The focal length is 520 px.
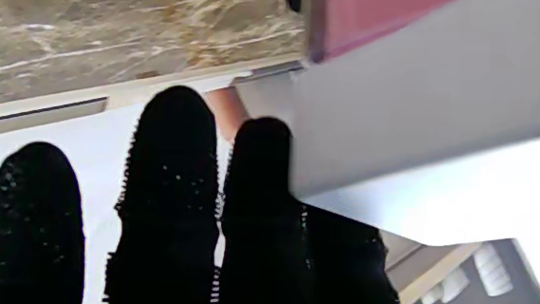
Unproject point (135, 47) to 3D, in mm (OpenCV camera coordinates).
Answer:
(-136, -104, 530)

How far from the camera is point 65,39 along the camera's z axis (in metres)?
0.453

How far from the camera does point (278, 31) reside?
67.1cm

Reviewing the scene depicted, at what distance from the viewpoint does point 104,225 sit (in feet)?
2.085

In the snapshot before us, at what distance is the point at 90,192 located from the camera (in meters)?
0.641

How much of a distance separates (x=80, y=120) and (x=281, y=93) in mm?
356

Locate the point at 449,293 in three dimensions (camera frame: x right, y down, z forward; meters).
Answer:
(0.333, 0.263, 0.950)

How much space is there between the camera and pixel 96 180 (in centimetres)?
65.2

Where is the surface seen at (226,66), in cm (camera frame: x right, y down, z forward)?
(-5.9, -11.3, 71.2)

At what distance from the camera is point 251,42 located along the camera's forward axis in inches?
26.29

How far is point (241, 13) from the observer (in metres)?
0.568

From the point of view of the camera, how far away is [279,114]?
2.879 ft

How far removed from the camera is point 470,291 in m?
0.990
